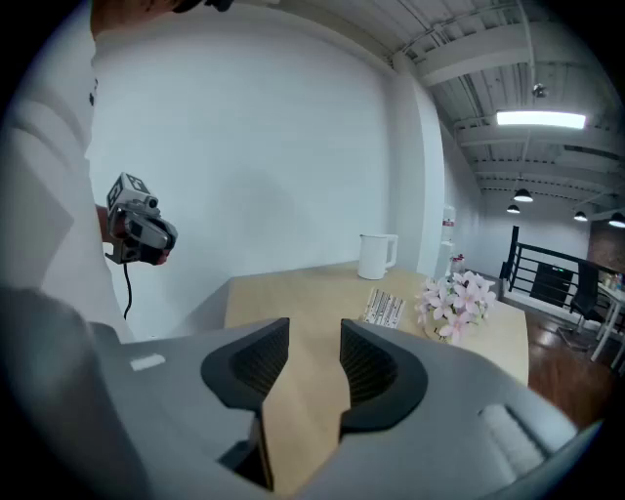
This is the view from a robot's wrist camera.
Operator: Is the spot at (406, 248) or is the spot at (267, 287) the farther one from the camera?
A: the spot at (406, 248)
B: the spot at (267, 287)
Robot: A
Operator: How far back from the lens is the spot at (371, 218)?
A: 496.2 cm
B: 1087.0 cm
C: 226.5 cm
D: 103.4 cm
Robot: D
Operator: Which one is more in the foreground, the spot at (269, 180) or the spot at (353, 357)?
A: the spot at (353, 357)
B: the spot at (269, 180)
Robot: A
Operator: Estimate depth: the spot at (193, 249).
A: 59.2 cm
B: 91.7 cm
C: 141.9 cm
Robot: A
Operator: Now find how far the spot at (245, 212) is from the spot at (193, 249).
A: 31.1 cm
B: 16.5 cm
Robot: A
